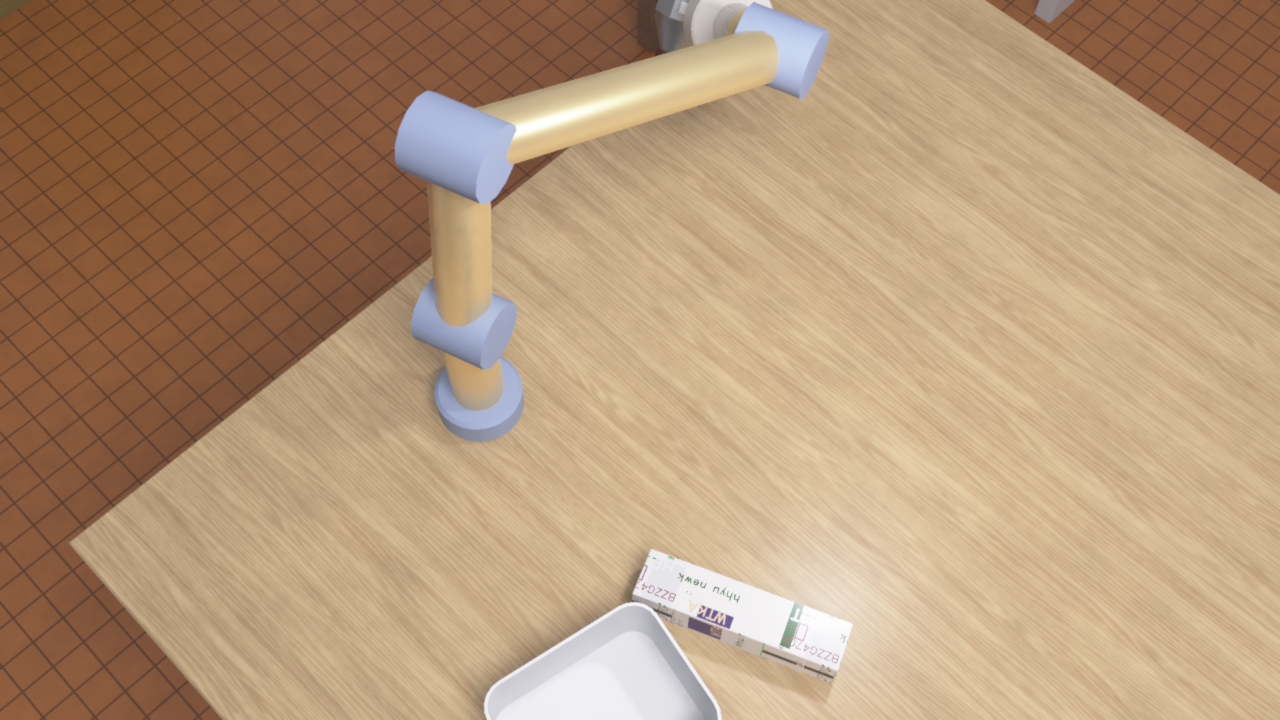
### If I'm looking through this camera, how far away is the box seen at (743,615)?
46.8 inches

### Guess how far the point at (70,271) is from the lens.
95.3 inches

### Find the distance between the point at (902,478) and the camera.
51.1 inches

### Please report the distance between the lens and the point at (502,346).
47.4 inches

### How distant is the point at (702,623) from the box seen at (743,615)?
1.5 inches

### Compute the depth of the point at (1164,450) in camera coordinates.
51.8 inches

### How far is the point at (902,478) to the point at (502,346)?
15.9 inches

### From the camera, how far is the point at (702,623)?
47.1 inches

